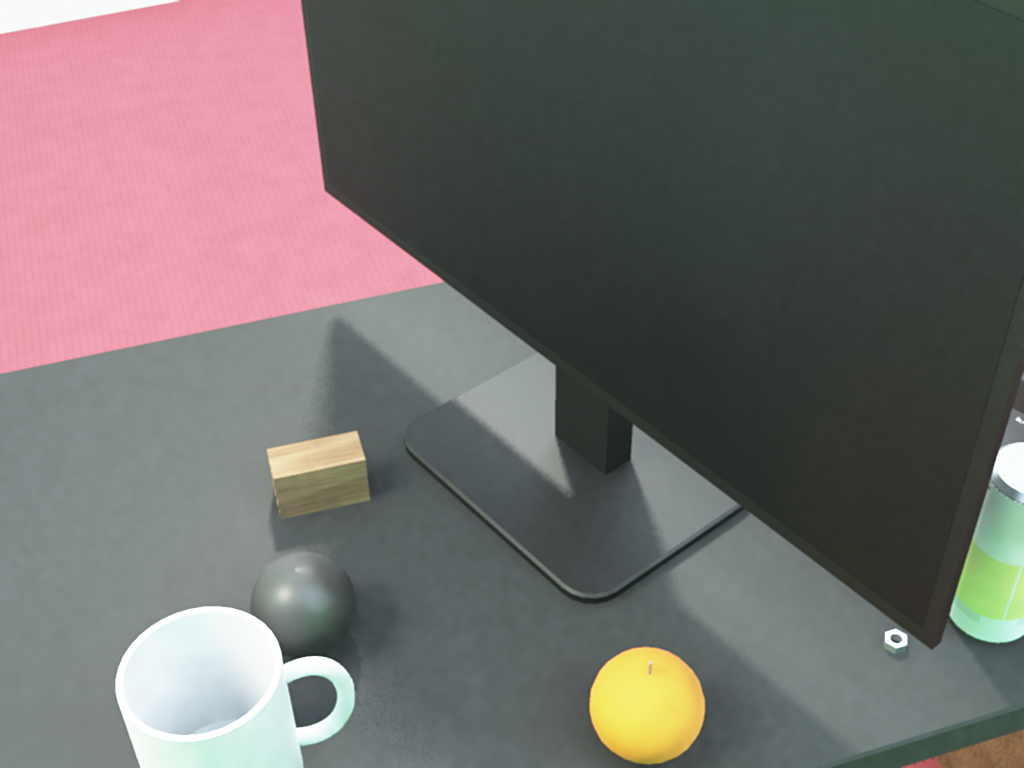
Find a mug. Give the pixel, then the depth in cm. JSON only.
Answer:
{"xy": [215, 690], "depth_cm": 82.5}

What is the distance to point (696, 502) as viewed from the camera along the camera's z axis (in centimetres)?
96.8

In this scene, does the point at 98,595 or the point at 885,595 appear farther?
the point at 98,595

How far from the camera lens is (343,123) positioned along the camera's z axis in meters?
1.045

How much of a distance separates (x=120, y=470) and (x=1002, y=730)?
2.071 ft

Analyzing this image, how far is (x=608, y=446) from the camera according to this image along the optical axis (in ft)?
3.189

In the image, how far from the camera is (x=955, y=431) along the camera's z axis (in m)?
0.681

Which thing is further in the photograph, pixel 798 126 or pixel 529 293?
pixel 529 293

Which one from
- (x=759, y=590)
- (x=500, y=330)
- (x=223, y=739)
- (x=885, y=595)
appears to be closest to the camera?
(x=223, y=739)

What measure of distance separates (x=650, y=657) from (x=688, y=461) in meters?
0.136

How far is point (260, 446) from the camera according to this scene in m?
1.032

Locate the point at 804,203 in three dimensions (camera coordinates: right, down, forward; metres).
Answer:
(0.147, -0.091, 0.694)

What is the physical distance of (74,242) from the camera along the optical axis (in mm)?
2736

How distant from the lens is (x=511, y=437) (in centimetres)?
102.0

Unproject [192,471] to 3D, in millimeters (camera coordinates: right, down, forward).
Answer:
(-234, 64, 1013)

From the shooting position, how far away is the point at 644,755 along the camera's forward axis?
79.3cm

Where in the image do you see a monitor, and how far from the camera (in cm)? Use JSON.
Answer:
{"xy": [705, 266], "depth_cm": 77.8}

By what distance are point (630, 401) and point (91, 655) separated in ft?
1.261

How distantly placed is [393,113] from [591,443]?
273 millimetres
